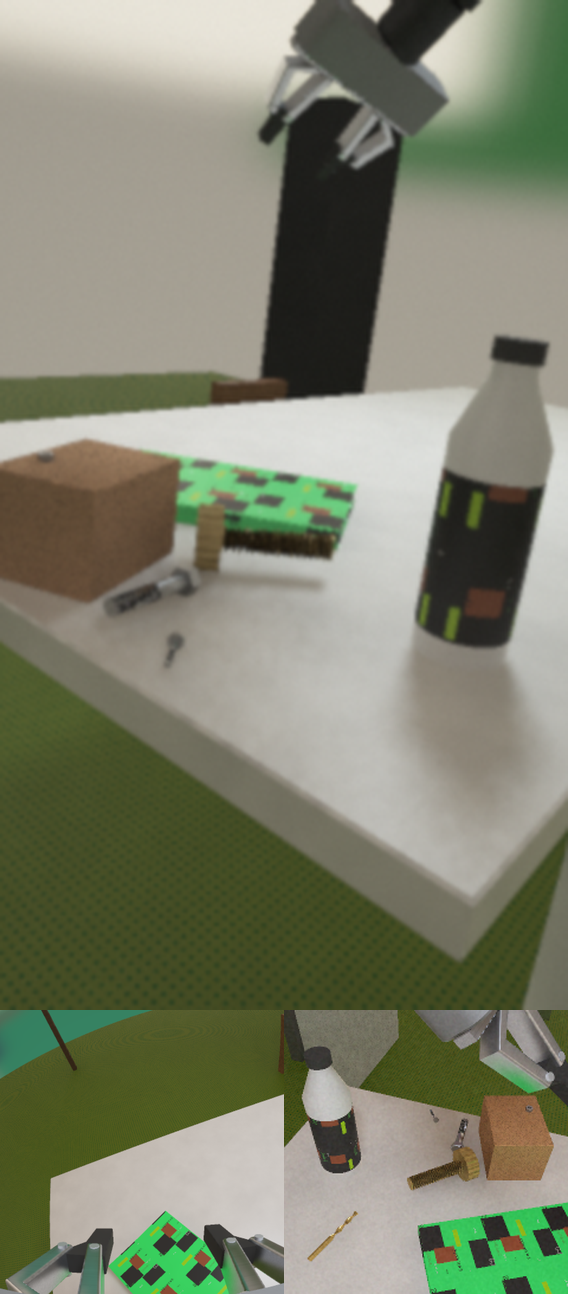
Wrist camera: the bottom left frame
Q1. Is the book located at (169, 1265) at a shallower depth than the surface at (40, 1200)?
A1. yes

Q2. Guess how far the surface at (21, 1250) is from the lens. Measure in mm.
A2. around 1321 millimetres

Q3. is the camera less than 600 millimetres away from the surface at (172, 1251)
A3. yes

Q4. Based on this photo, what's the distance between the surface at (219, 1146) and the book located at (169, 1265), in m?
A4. around 0.292 metres

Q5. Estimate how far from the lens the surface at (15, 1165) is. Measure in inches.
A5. around 75.7 inches

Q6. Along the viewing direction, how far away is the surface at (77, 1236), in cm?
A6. around 46.5 centimetres

